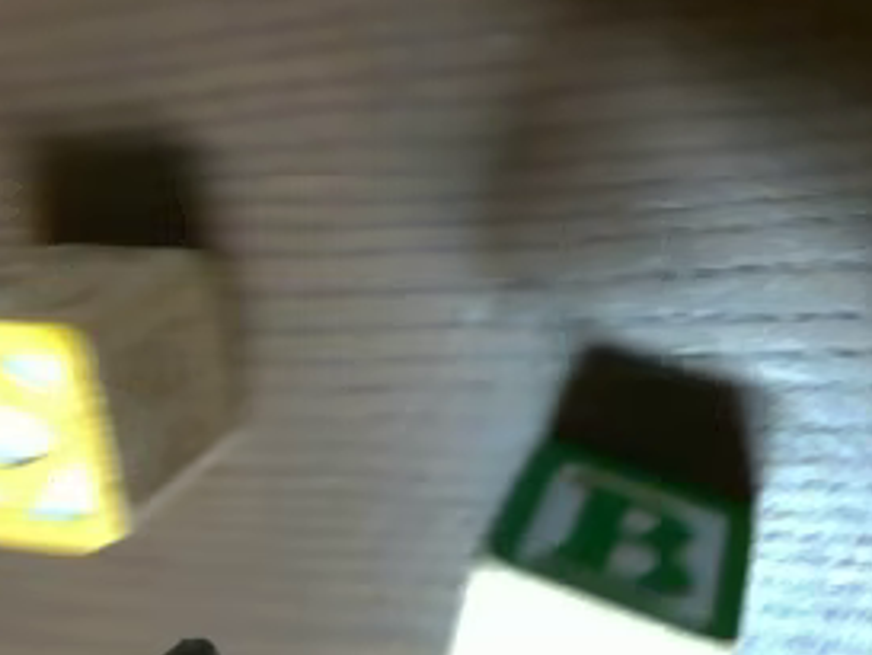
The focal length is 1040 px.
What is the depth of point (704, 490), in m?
0.136
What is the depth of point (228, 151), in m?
0.137
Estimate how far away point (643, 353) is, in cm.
13.2
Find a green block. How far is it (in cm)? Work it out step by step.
Location: (627, 535)
Opposite edges: (508, 497), (741, 575)
Apparent size = sqrt((741 - 508)**2 + (575 - 497)**2) = 246 px
Actual size ~ 2.9 cm
Distance = focal length * actual size / apparent size = 1040 * 2.9 / 246 = 12.3 cm
